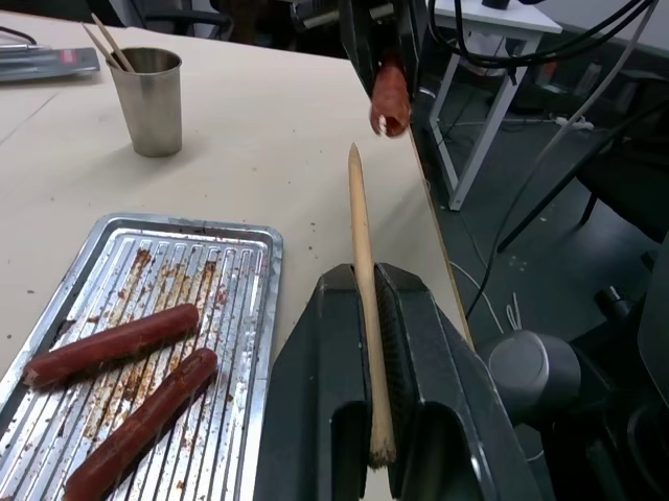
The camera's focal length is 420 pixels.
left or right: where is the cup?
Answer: left
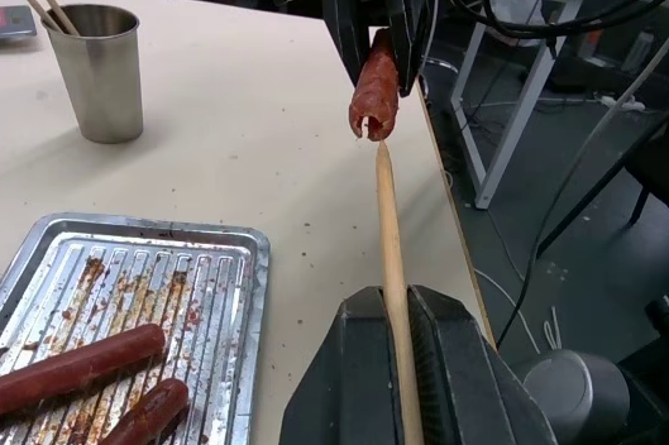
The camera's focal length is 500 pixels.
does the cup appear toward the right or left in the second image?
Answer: left
